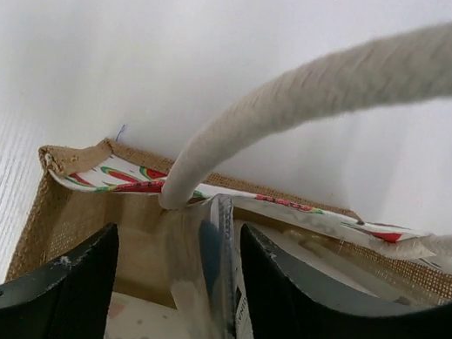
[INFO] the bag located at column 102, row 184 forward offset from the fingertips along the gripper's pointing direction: 0.8 centimetres
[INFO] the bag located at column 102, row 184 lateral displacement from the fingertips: Left 3.0 centimetres
